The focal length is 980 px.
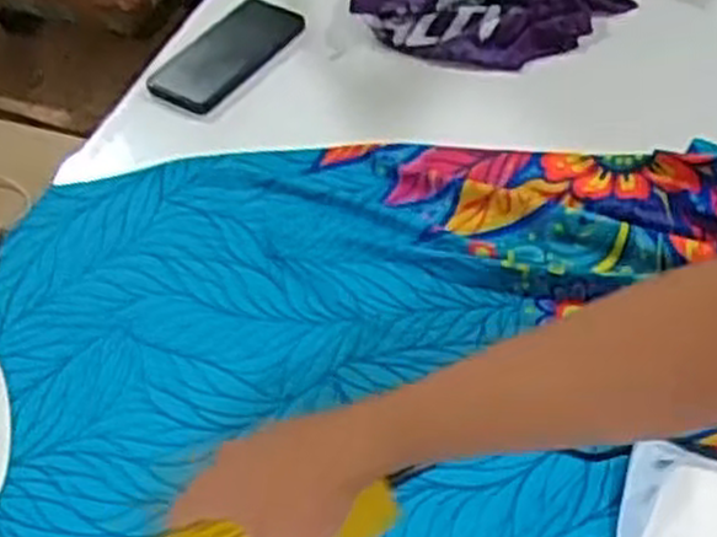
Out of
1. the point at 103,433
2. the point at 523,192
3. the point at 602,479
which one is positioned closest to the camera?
the point at 602,479

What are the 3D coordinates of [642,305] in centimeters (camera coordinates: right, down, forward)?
(13.6, 1.8, 45.7)

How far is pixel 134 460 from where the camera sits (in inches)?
28.23

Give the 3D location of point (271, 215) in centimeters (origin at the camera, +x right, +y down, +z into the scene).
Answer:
(-7.5, -4.6, 86.4)

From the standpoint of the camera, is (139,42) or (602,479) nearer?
(602,479)

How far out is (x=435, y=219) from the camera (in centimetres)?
82.0

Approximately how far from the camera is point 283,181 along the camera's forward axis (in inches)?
35.11

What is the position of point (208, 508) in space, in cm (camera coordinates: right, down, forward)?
(-8.3, 13.4, 55.3)

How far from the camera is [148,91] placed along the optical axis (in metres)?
1.016

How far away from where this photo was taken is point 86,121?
133.0 cm

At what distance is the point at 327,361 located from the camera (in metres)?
0.747

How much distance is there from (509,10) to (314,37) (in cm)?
20.0

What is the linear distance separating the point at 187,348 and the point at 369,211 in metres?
0.194

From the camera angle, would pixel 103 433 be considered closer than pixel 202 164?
Yes

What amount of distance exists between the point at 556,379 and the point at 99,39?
3.511 feet

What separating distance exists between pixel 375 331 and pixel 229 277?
142mm

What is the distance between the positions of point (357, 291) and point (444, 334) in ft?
0.271

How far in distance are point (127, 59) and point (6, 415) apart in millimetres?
745

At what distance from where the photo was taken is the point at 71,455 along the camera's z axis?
0.729 metres

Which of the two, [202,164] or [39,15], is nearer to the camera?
[202,164]

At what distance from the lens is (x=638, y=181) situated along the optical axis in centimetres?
80.5

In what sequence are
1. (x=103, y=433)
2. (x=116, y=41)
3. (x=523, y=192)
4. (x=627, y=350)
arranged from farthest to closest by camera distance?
(x=116, y=41), (x=523, y=192), (x=103, y=433), (x=627, y=350)

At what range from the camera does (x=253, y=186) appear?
89.3 centimetres
